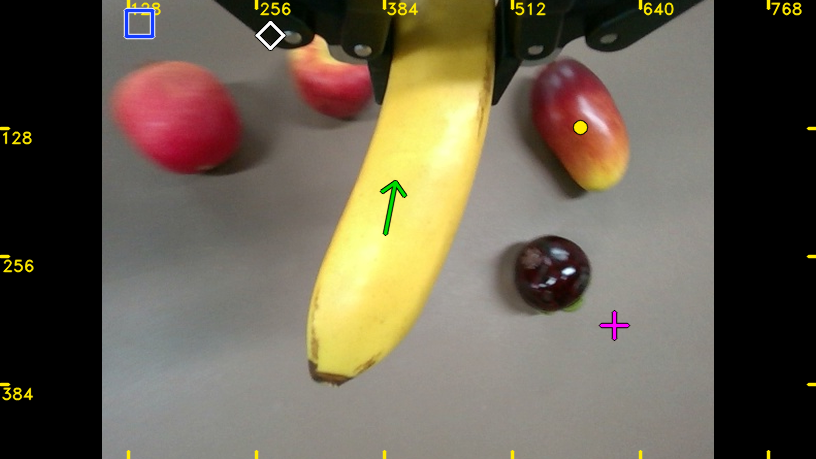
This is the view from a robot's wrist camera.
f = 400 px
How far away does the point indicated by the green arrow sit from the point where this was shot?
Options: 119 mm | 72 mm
119 mm
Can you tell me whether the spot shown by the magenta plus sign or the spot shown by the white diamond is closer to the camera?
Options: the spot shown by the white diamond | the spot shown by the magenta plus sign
the spot shown by the white diamond
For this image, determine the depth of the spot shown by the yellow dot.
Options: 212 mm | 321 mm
321 mm
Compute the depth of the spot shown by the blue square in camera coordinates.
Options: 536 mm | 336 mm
336 mm
